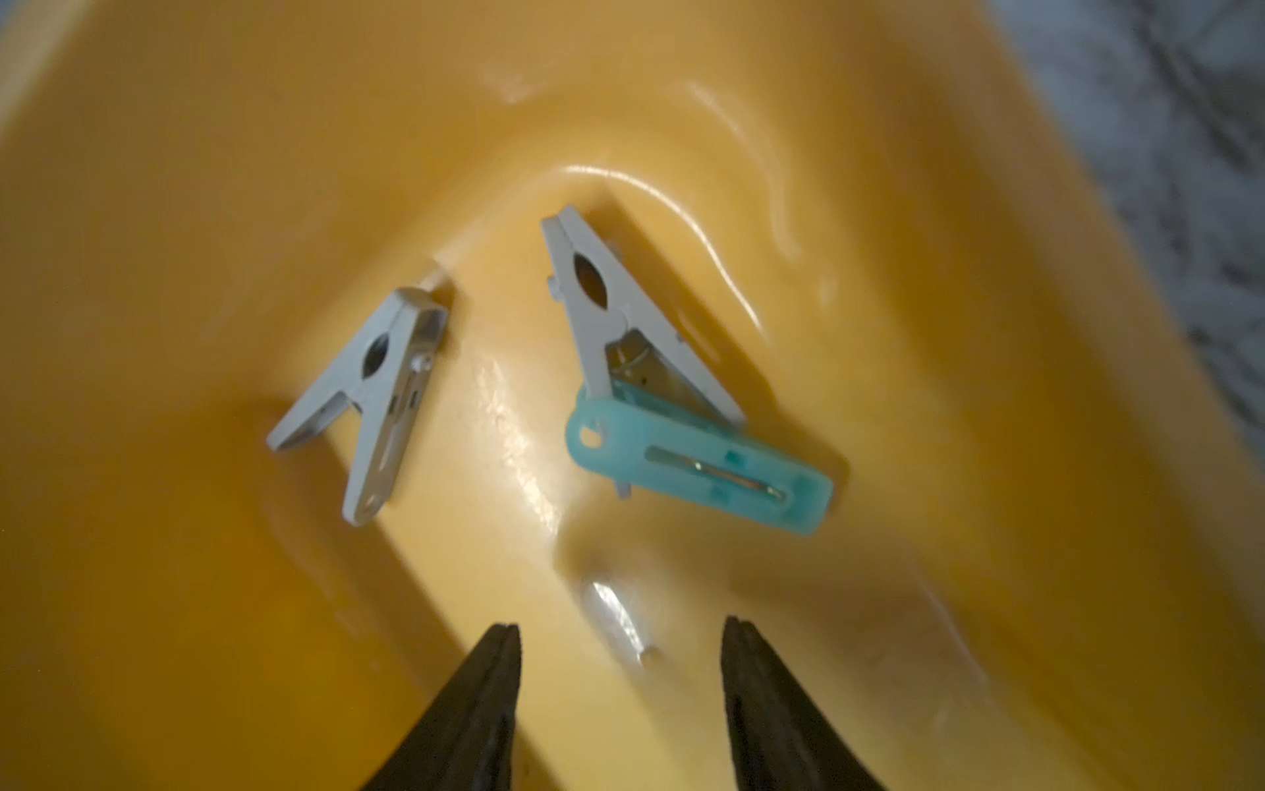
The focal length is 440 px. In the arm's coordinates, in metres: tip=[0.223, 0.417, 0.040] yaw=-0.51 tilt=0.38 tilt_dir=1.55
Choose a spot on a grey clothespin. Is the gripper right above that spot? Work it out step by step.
Grey clothespin: pixel (375, 377)
Going straight down, the gripper lands at: (640, 595)
Offset right in the image ≈ -0.059 m
Offset up in the image ≈ 0.052 m
Image right, in the arm's axes = (cos(yaw), sin(yaw)) = (cos(-0.51), sin(-0.51)) = (0.873, -0.488)
Image up, in the arm's axes = (-sin(yaw), cos(yaw)) = (0.488, 0.873)
Move = offset right * image right + offset up * image up = -0.059 * (0.873, -0.488) + 0.052 * (0.488, 0.873) = (-0.026, 0.074) m
Target = tip + move = (0.223, 0.417) + (-0.026, 0.074) = (0.197, 0.491) m
Length of the move = sqrt((-0.026)^2 + 0.074^2) = 0.078 m
Lined up (within 0.02 m)? 0.078 >= 0.02, so no
